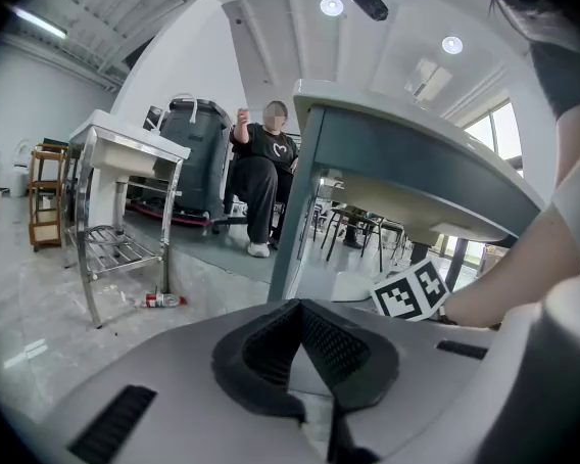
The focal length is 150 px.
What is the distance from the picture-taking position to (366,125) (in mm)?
151

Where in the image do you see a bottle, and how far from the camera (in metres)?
[161,299], 0.620 metres

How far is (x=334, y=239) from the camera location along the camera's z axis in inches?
43.90

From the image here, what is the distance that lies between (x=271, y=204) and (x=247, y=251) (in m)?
0.314

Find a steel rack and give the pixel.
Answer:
[125, 220]

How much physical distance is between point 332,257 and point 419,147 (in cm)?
117.6

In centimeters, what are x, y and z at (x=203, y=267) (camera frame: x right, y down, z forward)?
(-39.9, 16.5, 66.3)

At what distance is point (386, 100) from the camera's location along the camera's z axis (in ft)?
0.431

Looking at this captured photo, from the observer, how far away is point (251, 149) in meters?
1.003

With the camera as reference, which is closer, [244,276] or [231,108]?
[244,276]

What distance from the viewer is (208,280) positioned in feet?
2.184

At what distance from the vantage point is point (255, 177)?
0.948 m

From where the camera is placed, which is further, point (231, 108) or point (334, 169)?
point (231, 108)

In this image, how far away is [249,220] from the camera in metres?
0.908

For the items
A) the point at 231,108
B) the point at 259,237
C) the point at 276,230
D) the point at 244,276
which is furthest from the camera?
the point at 231,108

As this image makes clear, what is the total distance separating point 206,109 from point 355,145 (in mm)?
1413

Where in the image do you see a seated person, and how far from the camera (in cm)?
(262, 184), 91.2 cm

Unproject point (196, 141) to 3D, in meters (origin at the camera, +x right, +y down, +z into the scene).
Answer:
(-0.730, -0.691, 0.992)

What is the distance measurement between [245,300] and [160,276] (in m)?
0.520

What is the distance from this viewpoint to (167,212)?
2.183ft
